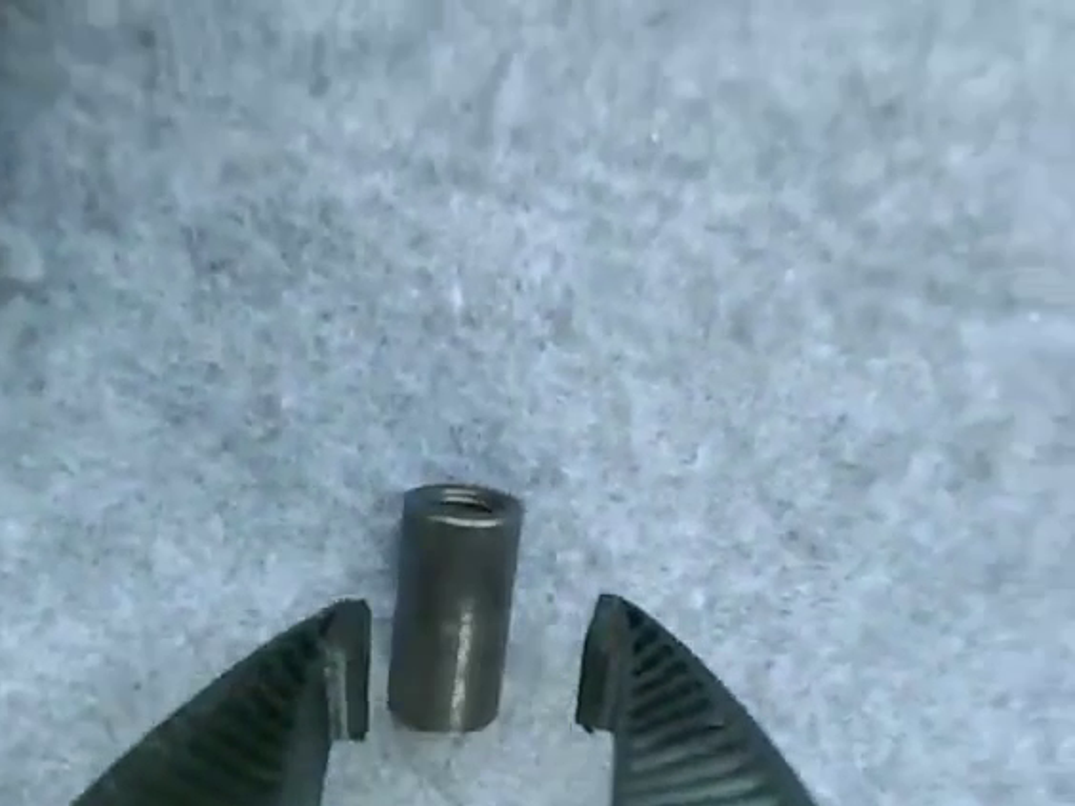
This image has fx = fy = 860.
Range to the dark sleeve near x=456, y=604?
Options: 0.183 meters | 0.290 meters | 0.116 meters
0.116 meters
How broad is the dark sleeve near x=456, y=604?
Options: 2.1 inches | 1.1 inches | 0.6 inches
0.6 inches
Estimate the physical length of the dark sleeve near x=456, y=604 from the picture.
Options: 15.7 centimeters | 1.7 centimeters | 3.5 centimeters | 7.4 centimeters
3.5 centimeters
